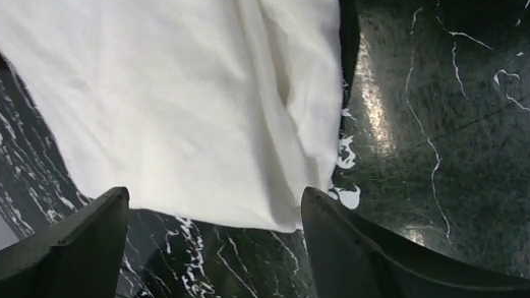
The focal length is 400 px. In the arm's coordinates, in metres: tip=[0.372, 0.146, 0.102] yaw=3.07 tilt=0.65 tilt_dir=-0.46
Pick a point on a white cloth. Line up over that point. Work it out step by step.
White cloth: pixel (166, 25)
Spot straight below the gripper: (307, 103)
Gap right in the image ≈ -0.074 m
Gap up in the image ≈ 0.031 m
Image right, in the arm's axes = (cos(yaw), sin(yaw)) = (cos(3.07), sin(3.07)) = (-0.997, 0.072)
Image up, in the arm's axes = (-sin(yaw), cos(yaw)) = (-0.072, -0.997)
Move = gap right × image right + gap up × image up = -0.074 × (-0.997, 0.072) + 0.031 × (-0.072, -0.997) = (0.072, -0.036) m
New position = tip + move = (0.372, 0.146) + (0.072, -0.036) = (0.444, 0.110) m
Distance to move = √(0.072² + (-0.036)²) = 0.080 m
Lined up before the move (within 0.02 m)? 0.080 ≥ 0.02, so no
